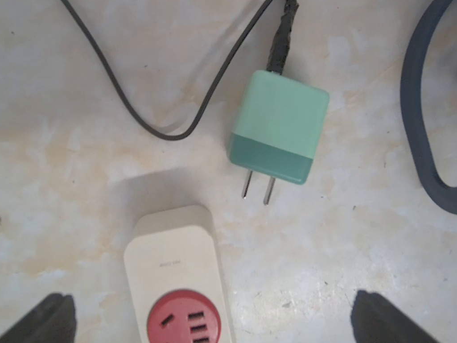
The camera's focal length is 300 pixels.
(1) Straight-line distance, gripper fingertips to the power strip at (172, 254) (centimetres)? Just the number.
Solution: 5
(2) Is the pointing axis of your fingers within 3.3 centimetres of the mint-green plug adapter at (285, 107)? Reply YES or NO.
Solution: NO
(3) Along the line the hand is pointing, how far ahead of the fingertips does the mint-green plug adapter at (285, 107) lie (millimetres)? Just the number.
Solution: 70
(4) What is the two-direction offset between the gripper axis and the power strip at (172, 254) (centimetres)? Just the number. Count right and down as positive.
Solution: [-1, 3]
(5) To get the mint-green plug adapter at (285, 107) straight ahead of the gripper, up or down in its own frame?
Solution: up
